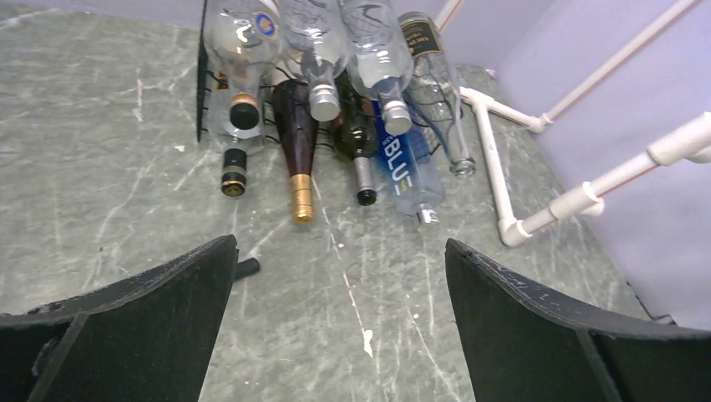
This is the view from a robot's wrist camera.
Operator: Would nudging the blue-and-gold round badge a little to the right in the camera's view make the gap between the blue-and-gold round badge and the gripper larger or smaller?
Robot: Smaller.
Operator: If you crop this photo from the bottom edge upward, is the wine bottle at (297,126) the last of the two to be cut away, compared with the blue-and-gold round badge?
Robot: No.
